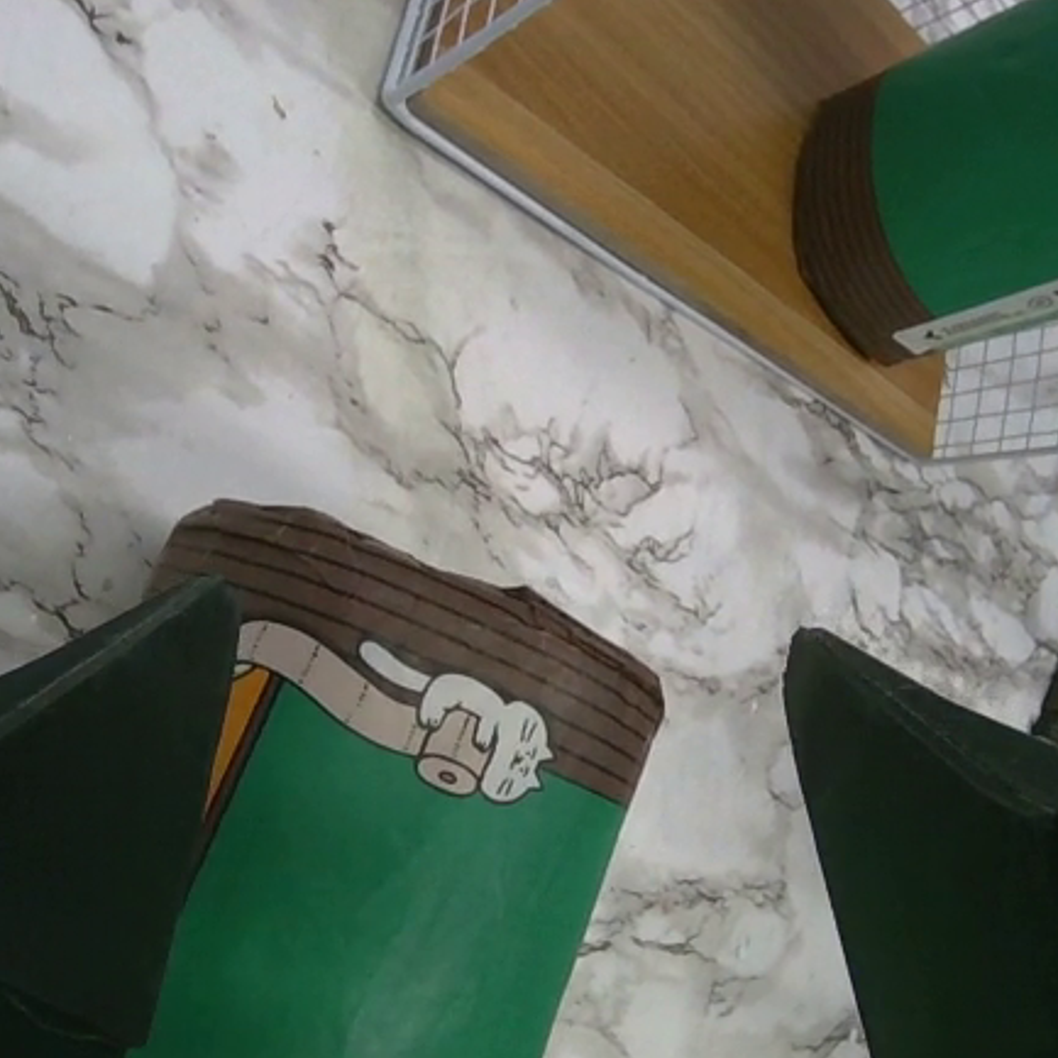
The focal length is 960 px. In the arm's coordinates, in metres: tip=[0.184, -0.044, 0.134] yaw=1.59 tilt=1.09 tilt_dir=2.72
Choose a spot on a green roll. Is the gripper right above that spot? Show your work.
Green roll: at (1034, 172)
Going straight down, the gripper lands at: (408, 645)
Gap right in the image ≈ 0.231 m
Gap up in the image ≈ 0.147 m
Image right, in the arm's axes = (cos(yaw), sin(yaw)) = (cos(1.59), sin(1.59)) = (-0.019, 1.000)
Image up, in the arm's axes = (-sin(yaw), cos(yaw)) = (-1.000, -0.019)
Move = gap right · image right + gap up · image up = 0.231 · (-0.019, 1.000) + 0.147 · (-1.000, -0.019) = (-0.151, 0.228) m
Target = tip + move = (0.184, -0.044) + (-0.151, 0.228) = (0.033, 0.184) m
Length of the move = √((-0.151)² + 0.228²) = 0.273 m
Lined up (within 0.02 m)? 0.273 ≥ 0.02, so no
